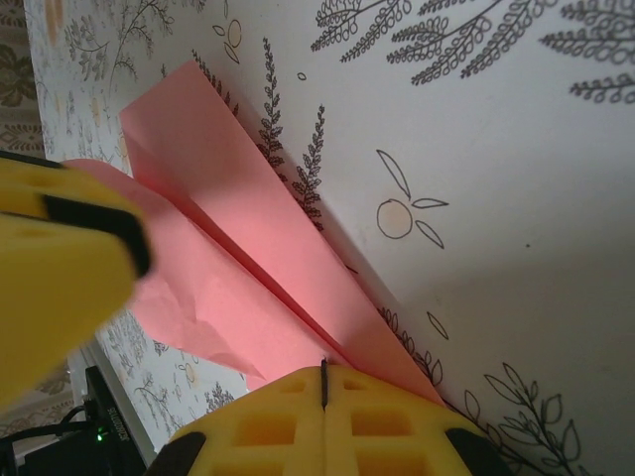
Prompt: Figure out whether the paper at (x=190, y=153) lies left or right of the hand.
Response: Left.

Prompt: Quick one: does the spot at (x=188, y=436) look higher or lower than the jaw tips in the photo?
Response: Lower.

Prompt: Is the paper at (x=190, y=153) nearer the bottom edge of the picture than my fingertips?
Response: No.

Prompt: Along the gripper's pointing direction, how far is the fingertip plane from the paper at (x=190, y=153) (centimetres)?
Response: Approximately 6.5 centimetres.

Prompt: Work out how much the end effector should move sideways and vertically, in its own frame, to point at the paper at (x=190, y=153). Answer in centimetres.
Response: Left 4.6 centimetres, then up 4.2 centimetres.

